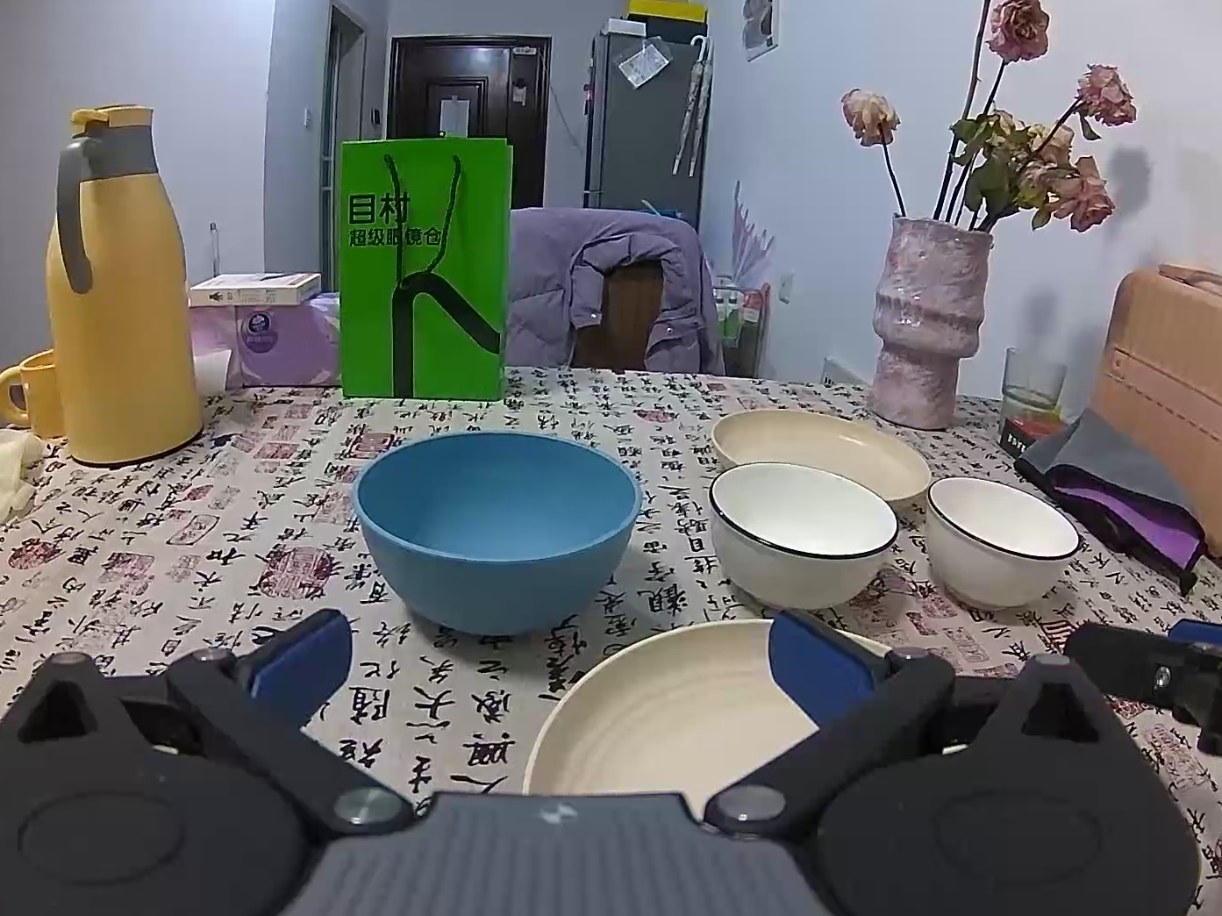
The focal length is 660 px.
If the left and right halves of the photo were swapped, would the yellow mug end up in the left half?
no
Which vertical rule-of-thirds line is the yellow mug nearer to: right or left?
left
